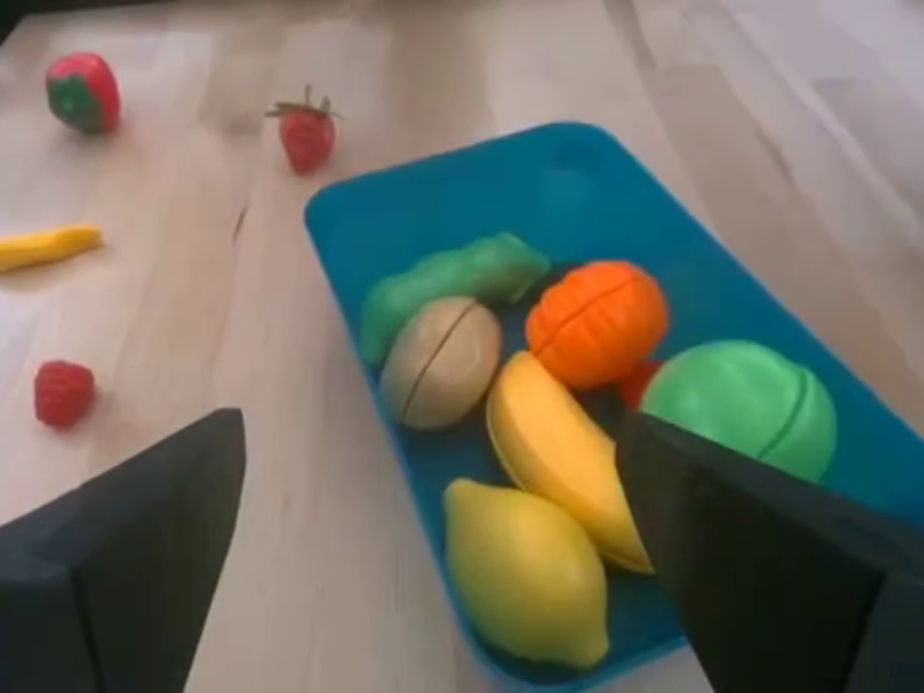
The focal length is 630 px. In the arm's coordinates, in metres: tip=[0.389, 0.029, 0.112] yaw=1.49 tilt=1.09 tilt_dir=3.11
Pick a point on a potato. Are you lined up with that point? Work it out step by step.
Potato: pixel (443, 359)
Going straight down, the gripper lands at: (450, 660)
Offset right in the picture ≈ 0.005 m
Offset up in the picture ≈ 0.088 m
Picture right, in the arm's axes = (cos(yaw), sin(yaw)) = (cos(1.49), sin(1.49)) = (0.081, 0.997)
Picture up, in the arm's axes = (-sin(yaw), cos(yaw)) = (-0.997, 0.081)
Move = offset right × picture right + offset up × picture up = 0.005 × (0.081, 0.997) + 0.088 × (-0.997, 0.081) = (-0.087, 0.012) m
Target = tip + move = (0.389, 0.029) + (-0.087, 0.012) = (0.302, 0.041) m
Length of the move = √((-0.087)² + 0.012²) = 0.088 m
Lined up (within 0.02 m)? 0.088 ≥ 0.02, so no
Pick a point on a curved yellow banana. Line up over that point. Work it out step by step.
Curved yellow banana: pixel (555, 449)
Going straight down, the gripper lands at: (450, 660)
Offset right in the picture ≈ 0.039 m
Offset up in the picture ≈ 0.054 m
Picture right, in the arm's axes = (cos(yaw), sin(yaw)) = (cos(1.49), sin(1.49)) = (0.081, 0.997)
Picture up, in the arm's axes = (-sin(yaw), cos(yaw)) = (-0.997, 0.081)
Move = offset right × picture right + offset up × picture up = 0.039 × (0.081, 0.997) + 0.054 × (-0.997, 0.081) = (-0.051, 0.043) m
Target = tip + move = (0.389, 0.029) + (-0.051, 0.043) = (0.338, 0.072) m
Length of the move = √((-0.051)² + 0.043²) = 0.067 m
Already lined up (within 0.02 m)? 0.067 ≥ 0.02, so no
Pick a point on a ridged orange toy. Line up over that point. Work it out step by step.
Ridged orange toy: pixel (597, 318)
Going straight down, the gripper lands at: (450, 660)
Offset right in the picture ≈ 0.060 m
Offset up in the picture ≈ 0.097 m
Picture right, in the arm's axes = (cos(yaw), sin(yaw)) = (cos(1.49), sin(1.49)) = (0.081, 0.997)
Picture up, in the arm's axes = (-sin(yaw), cos(yaw)) = (-0.997, 0.081)
Move = offset right × picture right + offset up × picture up = 0.060 × (0.081, 0.997) + 0.097 × (-0.997, 0.081) = (-0.092, 0.068) m
Target = tip + move = (0.389, 0.029) + (-0.092, 0.068) = (0.297, 0.097) m
Length of the move = √((-0.092)² + 0.068²) = 0.114 m
Already lined up (within 0.02 m)? 0.114 ≥ 0.02, so no
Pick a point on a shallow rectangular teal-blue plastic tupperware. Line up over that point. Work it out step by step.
Shallow rectangular teal-blue plastic tupperware: pixel (549, 183)
Going straight down, the gripper lands at: (450, 660)
Offset right in the picture ≈ 0.056 m
Offset up in the picture ≈ 0.173 m
Picture right, in the arm's axes = (cos(yaw), sin(yaw)) = (cos(1.49), sin(1.49)) = (0.081, 0.997)
Picture up, in the arm's axes = (-sin(yaw), cos(yaw)) = (-0.997, 0.081)
Move = offset right × picture right + offset up × picture up = 0.056 × (0.081, 0.997) + 0.173 × (-0.997, 0.081) = (-0.168, 0.070) m
Target = tip + move = (0.389, 0.029) + (-0.168, 0.070) = (0.221, 0.099) m
Length of the move = √((-0.168)² + 0.070²) = 0.182 m
Already lined up (within 0.02 m)? 0.182 ≥ 0.02, so no
